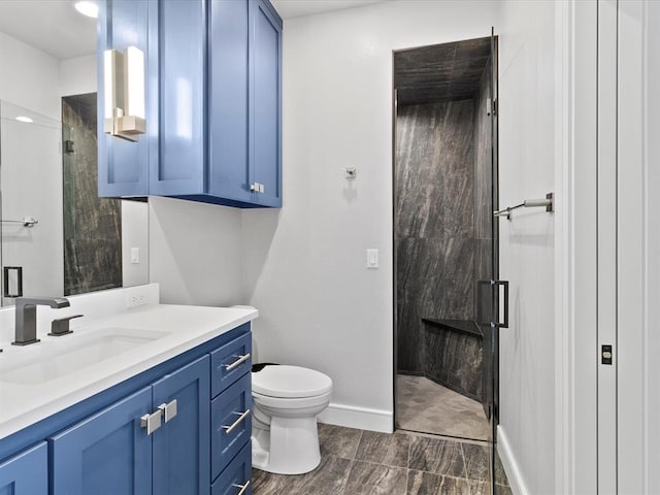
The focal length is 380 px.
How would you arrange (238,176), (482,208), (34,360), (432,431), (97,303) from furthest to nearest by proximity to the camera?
1. (482,208)
2. (432,431)
3. (238,176)
4. (97,303)
5. (34,360)

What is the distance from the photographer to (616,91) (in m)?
0.97

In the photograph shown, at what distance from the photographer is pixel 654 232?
94 centimetres

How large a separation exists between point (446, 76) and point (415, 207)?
1123 mm

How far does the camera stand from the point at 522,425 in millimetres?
1665

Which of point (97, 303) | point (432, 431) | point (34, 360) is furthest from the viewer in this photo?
point (432, 431)

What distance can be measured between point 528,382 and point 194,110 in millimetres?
1893

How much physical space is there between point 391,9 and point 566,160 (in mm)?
1842

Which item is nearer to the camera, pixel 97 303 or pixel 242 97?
pixel 97 303

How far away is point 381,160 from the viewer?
2.38 metres

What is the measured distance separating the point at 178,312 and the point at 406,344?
2318 millimetres

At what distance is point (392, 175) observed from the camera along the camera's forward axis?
2367mm

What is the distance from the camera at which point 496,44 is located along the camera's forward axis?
7.16ft

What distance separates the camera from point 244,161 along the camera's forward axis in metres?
2.09

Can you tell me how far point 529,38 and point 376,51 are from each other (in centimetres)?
104

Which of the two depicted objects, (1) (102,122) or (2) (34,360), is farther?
(1) (102,122)

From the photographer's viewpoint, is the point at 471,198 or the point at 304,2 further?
the point at 471,198

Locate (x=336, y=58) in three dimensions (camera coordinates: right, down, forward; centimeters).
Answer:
(4, -123, 245)

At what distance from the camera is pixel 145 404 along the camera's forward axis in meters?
1.09

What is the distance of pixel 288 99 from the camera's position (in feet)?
8.36

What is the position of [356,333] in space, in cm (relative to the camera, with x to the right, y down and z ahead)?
(17, 56, 244)

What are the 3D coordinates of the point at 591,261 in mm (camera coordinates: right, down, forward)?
(695, 37, 1000)

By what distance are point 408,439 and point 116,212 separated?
207cm
